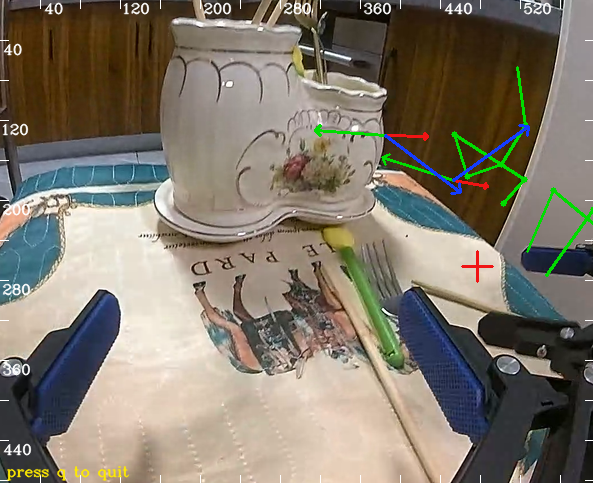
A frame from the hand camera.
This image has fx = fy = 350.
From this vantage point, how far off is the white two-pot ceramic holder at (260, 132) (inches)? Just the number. 7.6
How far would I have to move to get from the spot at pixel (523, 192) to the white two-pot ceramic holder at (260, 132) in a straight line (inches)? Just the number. 14.2
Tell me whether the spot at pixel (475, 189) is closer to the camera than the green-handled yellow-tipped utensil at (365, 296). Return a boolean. false
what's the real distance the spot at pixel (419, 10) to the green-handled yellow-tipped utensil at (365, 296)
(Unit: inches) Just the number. 23.8
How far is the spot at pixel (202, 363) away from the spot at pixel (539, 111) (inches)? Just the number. 21.2
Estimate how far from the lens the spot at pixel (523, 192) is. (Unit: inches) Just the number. 14.7
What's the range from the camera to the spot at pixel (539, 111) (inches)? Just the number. 15.9
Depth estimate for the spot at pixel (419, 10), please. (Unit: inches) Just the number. 21.3
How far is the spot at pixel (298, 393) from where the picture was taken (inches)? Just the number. 6.3
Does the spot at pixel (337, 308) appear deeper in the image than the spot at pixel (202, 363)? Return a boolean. true
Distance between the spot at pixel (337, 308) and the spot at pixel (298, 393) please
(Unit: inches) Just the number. 2.7
